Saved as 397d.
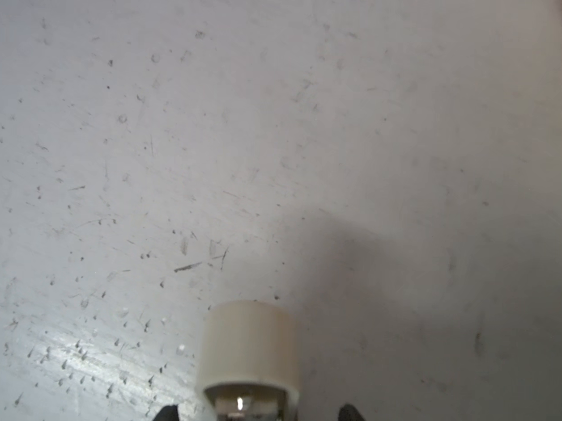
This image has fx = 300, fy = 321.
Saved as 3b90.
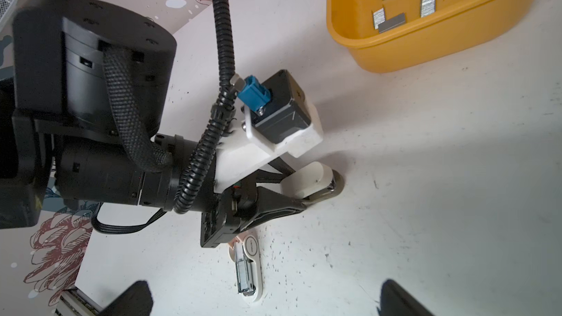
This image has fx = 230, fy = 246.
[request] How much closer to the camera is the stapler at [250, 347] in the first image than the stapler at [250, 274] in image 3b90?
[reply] 203mm.
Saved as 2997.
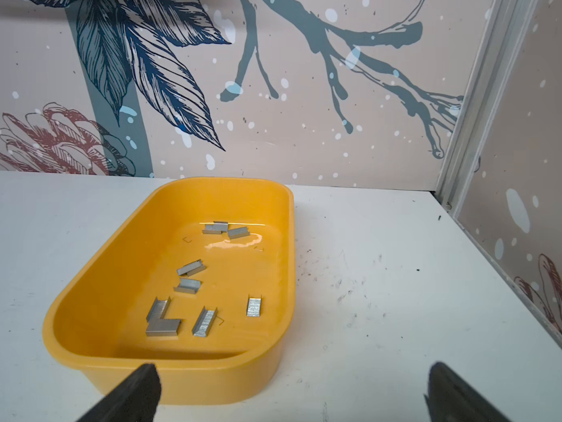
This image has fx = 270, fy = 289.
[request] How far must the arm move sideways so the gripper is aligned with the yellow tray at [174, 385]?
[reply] Left 70mm.
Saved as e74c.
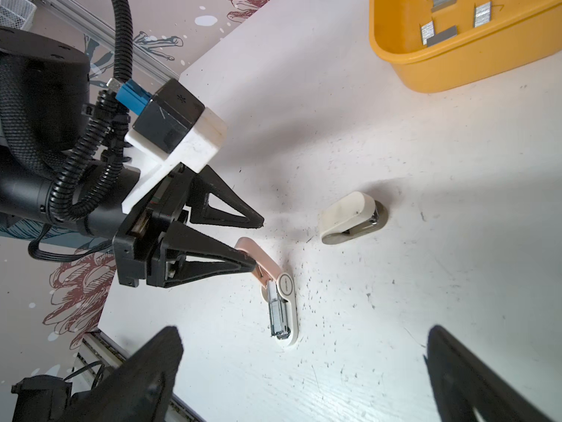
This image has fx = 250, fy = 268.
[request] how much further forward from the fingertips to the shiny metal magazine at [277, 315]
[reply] Approximately 117mm.
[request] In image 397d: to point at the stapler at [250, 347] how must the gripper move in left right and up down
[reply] Left 1mm, up 45mm.
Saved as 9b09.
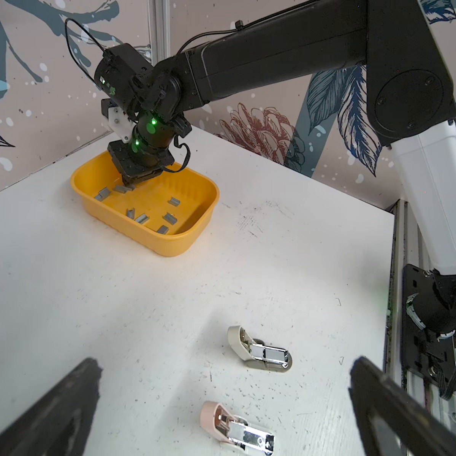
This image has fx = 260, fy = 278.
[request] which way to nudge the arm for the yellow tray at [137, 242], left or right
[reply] Left.
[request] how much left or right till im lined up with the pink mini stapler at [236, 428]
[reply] Right 16mm.
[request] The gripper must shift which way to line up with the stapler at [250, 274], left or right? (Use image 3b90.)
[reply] Left.
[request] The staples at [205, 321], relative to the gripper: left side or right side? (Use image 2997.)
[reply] Left.
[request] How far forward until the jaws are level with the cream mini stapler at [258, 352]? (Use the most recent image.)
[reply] Approximately 168mm.
